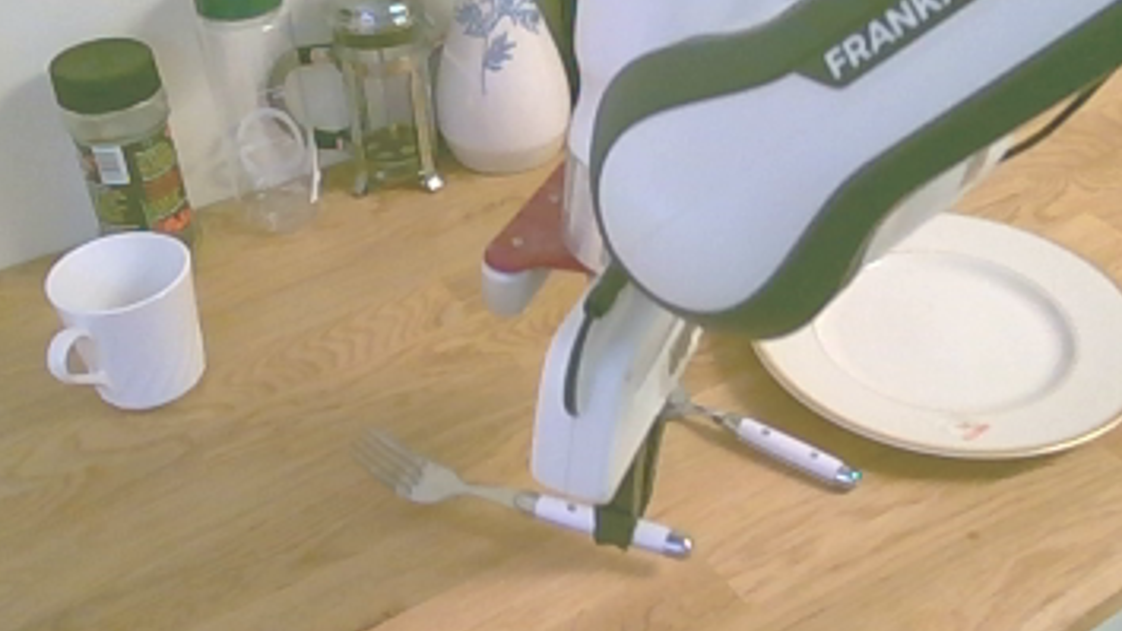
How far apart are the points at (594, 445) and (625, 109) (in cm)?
16.7
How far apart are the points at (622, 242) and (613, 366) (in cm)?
10.4
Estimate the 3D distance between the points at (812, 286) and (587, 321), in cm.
12.9
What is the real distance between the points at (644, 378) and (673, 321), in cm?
4.6
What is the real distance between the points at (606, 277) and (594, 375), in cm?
4.0
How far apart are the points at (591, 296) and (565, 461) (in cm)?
7.3
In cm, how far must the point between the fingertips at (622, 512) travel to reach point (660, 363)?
13.2
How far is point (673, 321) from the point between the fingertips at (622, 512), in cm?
13.5
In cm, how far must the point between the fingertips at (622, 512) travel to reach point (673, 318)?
13.7
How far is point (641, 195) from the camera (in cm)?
38.1
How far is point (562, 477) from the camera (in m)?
0.516
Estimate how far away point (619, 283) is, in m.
0.502
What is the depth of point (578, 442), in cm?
50.5
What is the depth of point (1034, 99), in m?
0.319
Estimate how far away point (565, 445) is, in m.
0.508
